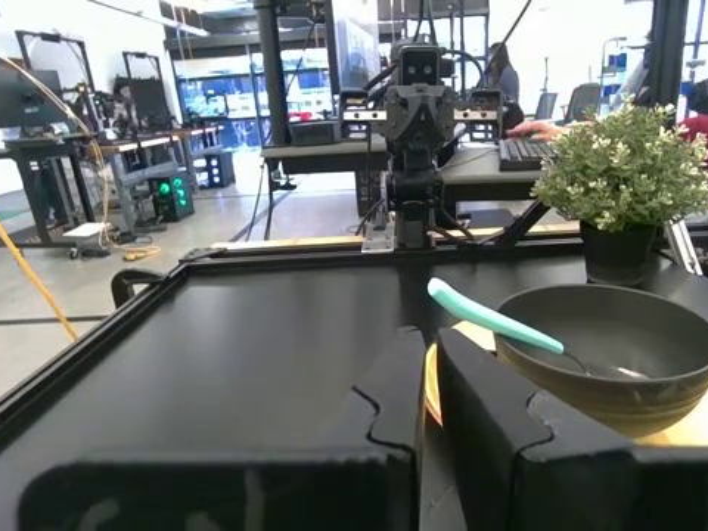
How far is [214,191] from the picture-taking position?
5794mm

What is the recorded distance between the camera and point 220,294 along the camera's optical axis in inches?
27.22

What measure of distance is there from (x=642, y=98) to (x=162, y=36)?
5.647 meters

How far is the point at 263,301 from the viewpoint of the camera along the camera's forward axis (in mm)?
650

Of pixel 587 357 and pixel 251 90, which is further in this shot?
pixel 251 90

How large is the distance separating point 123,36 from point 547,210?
5495 mm

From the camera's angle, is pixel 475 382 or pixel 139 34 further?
pixel 139 34

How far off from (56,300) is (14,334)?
494 mm

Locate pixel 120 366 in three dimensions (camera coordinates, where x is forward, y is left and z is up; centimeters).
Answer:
(52.2, 24.7, -10.8)

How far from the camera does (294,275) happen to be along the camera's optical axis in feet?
2.433

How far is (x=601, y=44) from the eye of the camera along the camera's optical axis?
151.79 inches

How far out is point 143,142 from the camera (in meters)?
4.699

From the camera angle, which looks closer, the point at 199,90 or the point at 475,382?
the point at 475,382

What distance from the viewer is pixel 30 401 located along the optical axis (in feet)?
1.511

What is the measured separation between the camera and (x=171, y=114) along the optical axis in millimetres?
5127

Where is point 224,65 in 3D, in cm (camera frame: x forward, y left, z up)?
(516.5, 135.8, 211.6)

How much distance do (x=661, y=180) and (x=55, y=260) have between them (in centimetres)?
459.5

